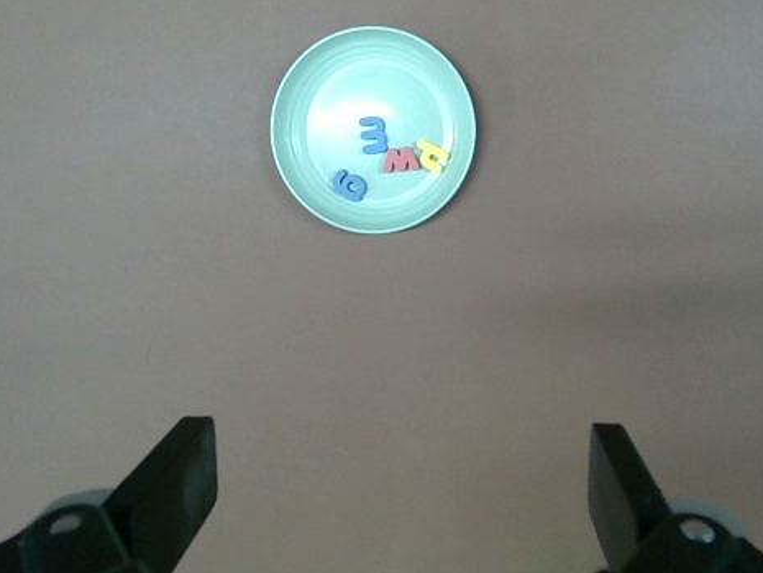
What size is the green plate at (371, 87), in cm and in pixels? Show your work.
Real span ≈ 19.9 cm
Edges: (373, 27), (373, 232)
Span in pixels = 232 − 27 = 205 px
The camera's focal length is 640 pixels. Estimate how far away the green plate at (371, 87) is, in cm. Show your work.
Distance = focal length × real span / span in pixels = 640 × 19.9 / 205 = 62.1 cm
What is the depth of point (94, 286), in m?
0.661
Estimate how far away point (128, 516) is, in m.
0.115
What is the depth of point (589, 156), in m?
0.641
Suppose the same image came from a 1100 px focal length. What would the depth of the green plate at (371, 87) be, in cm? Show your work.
Distance = focal length × real span / span in pixels = 1100 × 19.9 / 205 = 106.8 cm
